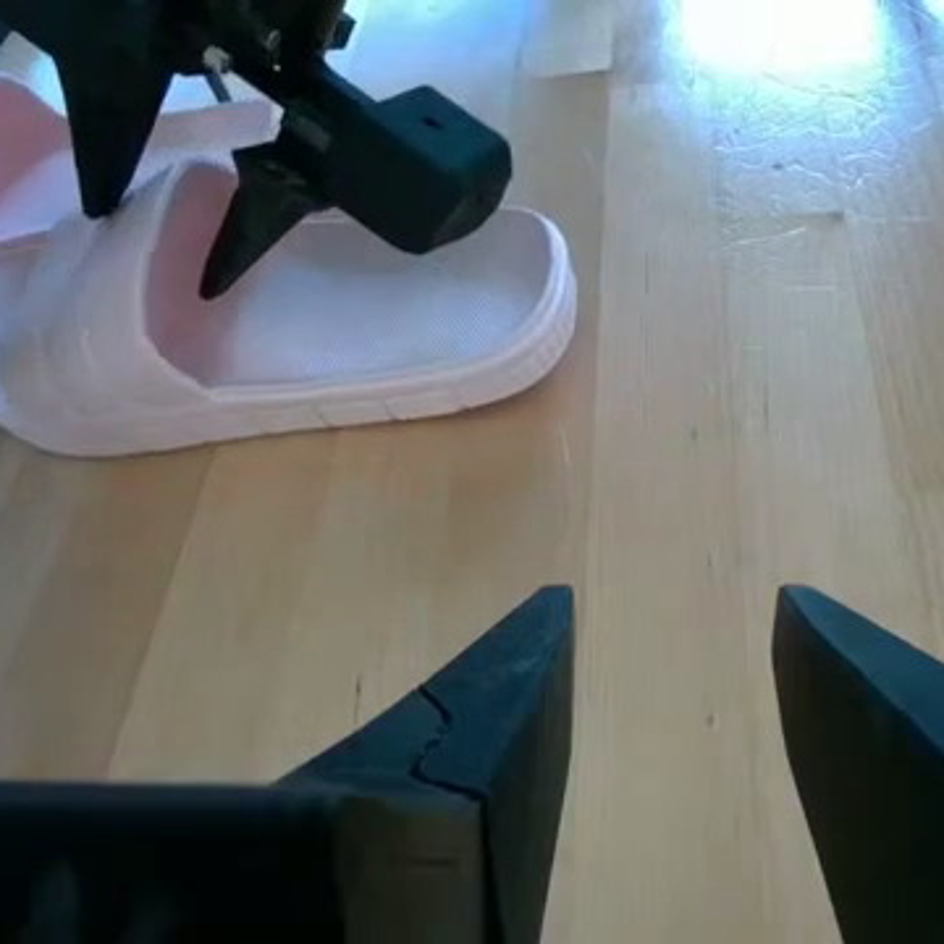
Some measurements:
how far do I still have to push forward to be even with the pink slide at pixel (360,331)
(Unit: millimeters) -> Something like 240 millimeters.
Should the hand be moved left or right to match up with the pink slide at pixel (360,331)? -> Hmm, left.
